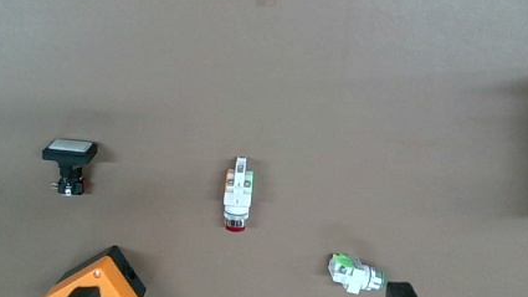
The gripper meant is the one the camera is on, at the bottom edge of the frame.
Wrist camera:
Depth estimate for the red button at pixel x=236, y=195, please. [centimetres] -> 53.5
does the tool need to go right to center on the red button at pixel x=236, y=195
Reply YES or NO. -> NO.
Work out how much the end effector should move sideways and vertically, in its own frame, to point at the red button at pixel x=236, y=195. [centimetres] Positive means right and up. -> (-3.5, -6.1)
